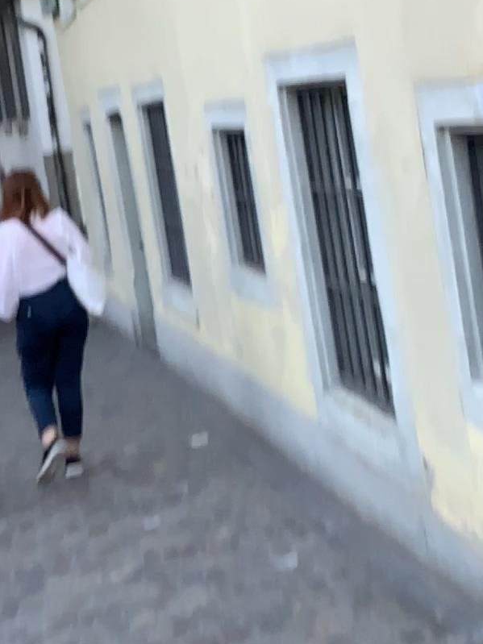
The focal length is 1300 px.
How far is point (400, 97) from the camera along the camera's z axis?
4.01 m

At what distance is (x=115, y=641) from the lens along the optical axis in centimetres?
440

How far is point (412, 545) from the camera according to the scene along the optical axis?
465 centimetres

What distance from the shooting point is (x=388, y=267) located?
4.45 metres

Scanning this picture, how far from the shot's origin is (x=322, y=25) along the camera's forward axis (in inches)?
183

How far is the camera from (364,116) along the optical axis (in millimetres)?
4394
